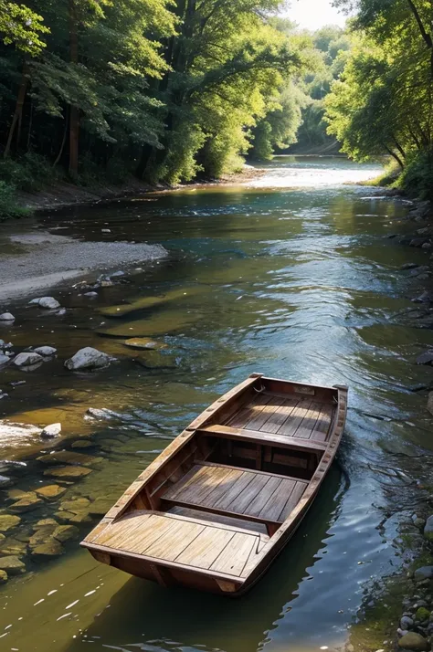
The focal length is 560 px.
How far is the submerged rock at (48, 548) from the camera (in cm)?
427.0
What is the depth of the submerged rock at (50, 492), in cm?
502.3
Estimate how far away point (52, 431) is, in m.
6.145
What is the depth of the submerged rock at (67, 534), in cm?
446.1
